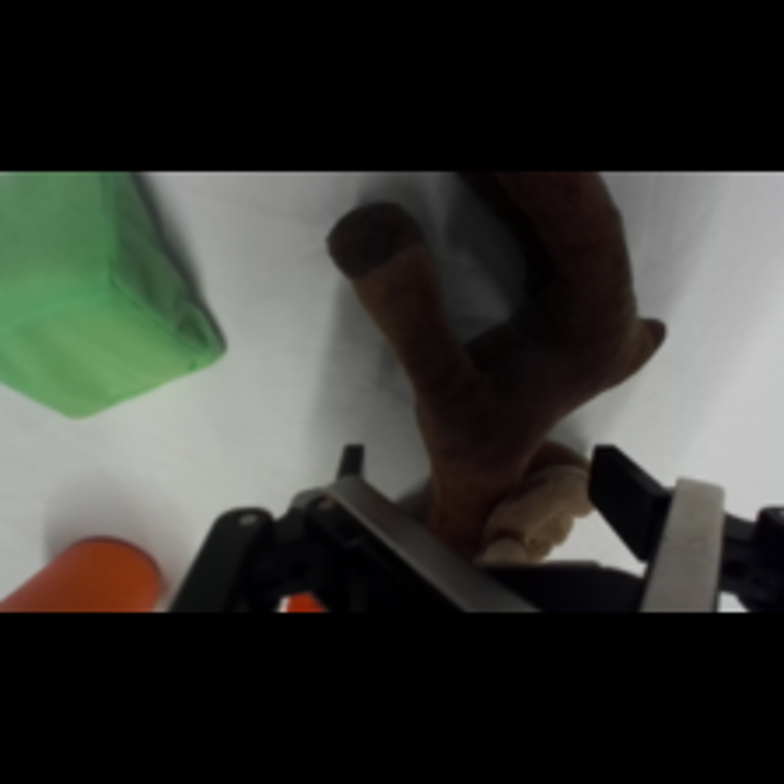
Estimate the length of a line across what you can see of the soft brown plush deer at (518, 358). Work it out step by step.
Real size ≈ 8.8 cm
Edge pixels: (419, 394), (636, 317)
Size in the image = √((636 − 419)² + (394 − 317)²) = 230 px
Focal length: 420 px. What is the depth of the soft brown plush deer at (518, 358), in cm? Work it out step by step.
Depth = focal length × real size ÷ size in the image = 420 × 8.8 ÷ 230 = 16.1 cm
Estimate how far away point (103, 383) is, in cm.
18.4
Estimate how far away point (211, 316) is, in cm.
19.1
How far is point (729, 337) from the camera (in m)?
0.21
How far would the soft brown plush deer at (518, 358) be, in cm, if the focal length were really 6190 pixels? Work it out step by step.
Depth = focal length × real size ÷ size in the image = 6190 × 8.8 ÷ 230 = 236.8 cm
